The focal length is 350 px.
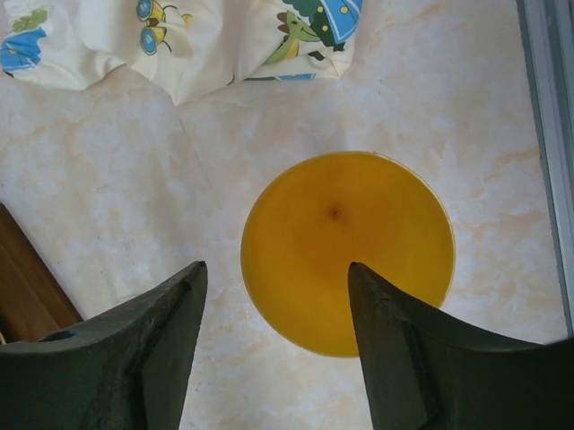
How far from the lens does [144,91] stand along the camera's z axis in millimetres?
301

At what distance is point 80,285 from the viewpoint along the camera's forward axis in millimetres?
343

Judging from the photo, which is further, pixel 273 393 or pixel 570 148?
pixel 273 393

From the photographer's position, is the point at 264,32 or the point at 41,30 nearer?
the point at 264,32

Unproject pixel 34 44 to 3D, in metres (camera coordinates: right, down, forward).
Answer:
(-0.200, -0.138, 0.275)

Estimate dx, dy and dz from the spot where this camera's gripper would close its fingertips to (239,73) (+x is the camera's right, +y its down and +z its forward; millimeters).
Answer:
(-30, -125, 103)

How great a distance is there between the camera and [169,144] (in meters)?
0.307

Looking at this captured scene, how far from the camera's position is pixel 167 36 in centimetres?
25.9

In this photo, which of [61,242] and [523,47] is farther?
[61,242]

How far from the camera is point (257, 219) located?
0.139 metres

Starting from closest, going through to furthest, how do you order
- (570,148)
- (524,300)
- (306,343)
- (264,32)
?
(306,343), (264,32), (570,148), (524,300)

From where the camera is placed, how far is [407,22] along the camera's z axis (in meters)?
0.267

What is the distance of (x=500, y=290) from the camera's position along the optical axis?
293 mm

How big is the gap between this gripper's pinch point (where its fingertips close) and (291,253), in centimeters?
0.8

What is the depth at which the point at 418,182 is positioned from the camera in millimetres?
128

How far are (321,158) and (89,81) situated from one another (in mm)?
252

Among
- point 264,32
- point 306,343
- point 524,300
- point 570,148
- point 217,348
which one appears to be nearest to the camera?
point 306,343

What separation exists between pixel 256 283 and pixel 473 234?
221 millimetres

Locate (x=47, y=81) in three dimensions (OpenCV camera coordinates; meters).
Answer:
(-0.198, -0.113, 0.287)

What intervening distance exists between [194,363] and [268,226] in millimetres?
257

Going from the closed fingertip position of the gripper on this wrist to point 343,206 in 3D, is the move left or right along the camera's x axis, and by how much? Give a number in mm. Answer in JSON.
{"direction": "right", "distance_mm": 27}

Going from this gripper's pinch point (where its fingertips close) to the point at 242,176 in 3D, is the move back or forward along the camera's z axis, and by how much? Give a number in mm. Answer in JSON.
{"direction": "forward", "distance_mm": 155}

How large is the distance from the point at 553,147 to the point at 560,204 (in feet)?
0.151

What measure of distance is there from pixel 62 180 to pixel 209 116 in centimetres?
15.6

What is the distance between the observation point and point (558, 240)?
281 millimetres

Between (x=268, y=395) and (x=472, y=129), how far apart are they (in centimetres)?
29.9

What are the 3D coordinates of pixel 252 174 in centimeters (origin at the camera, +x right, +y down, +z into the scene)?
(-3.0, -3.8, 30.2)
